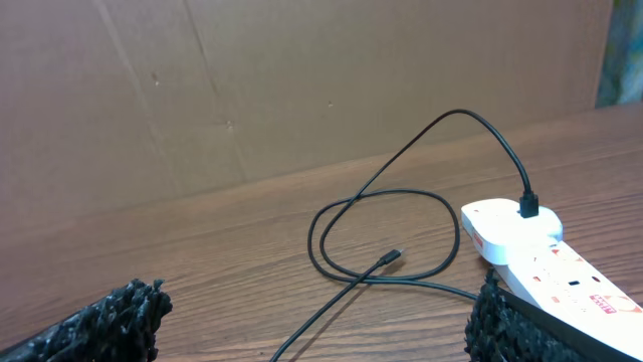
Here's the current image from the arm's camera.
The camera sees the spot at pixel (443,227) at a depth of 39.2 cm.
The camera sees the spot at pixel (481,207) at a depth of 34.4 cm.
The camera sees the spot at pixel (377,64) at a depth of 56.1 cm.
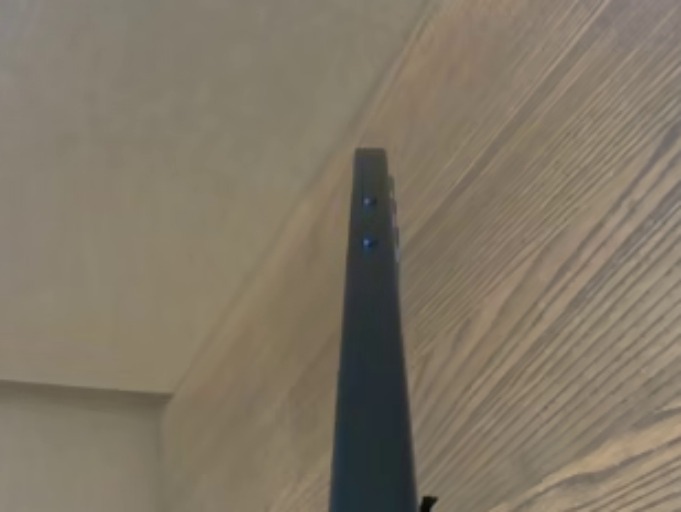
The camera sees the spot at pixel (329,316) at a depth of 64.0 cm.
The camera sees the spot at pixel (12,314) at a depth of 81.1 cm.
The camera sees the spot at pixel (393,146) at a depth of 58.8 cm.
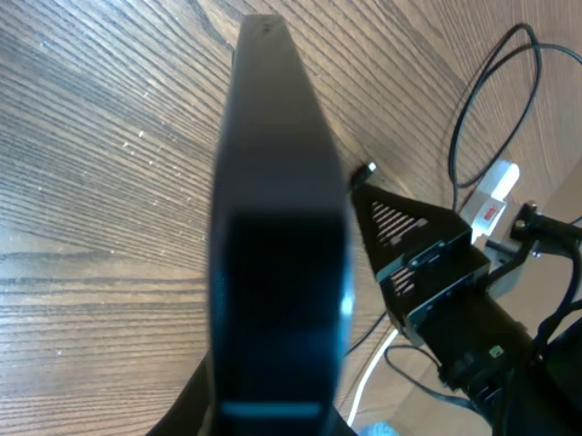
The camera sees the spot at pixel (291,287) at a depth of 4.5 cm.
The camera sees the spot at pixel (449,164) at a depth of 49.4 cm.
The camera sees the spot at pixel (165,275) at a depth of 28.6 cm.
